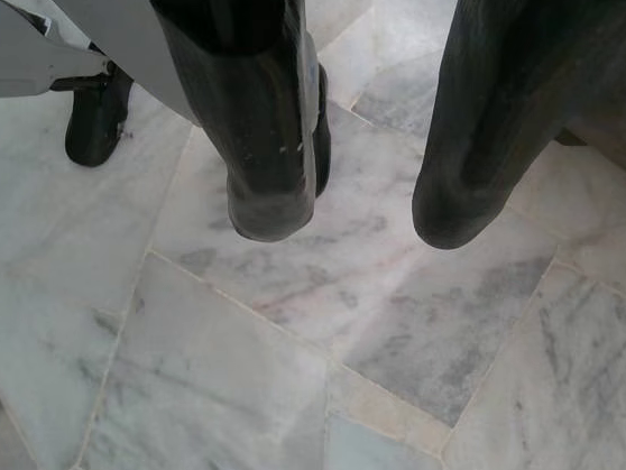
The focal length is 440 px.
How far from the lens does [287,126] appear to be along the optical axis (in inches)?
2.52

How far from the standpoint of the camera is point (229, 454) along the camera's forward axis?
624mm

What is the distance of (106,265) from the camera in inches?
24.75

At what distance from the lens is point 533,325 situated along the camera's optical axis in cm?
61.5

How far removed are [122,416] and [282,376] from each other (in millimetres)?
233

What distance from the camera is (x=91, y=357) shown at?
2.069 feet

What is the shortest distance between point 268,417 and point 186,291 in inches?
8.32

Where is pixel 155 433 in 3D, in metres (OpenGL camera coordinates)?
(-0.222, -0.280, -0.628)

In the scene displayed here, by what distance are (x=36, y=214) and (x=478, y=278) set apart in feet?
2.067

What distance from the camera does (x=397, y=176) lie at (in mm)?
618

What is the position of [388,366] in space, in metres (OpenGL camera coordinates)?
(0.106, -0.185, -0.617)

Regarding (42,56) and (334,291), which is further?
(334,291)

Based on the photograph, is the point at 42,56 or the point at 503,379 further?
the point at 503,379

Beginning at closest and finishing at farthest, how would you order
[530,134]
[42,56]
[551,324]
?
1. [530,134]
2. [42,56]
3. [551,324]

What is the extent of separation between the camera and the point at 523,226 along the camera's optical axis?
2.021ft

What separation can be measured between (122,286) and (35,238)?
142 millimetres

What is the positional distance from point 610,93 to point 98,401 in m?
0.720

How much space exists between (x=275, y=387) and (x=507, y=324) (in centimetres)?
33.9

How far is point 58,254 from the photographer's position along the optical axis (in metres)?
0.631

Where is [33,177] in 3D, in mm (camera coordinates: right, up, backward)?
(-395, 81, -630)

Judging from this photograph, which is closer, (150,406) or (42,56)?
(42,56)

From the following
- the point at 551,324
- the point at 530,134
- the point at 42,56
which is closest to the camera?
the point at 530,134

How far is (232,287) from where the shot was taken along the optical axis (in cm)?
62.3
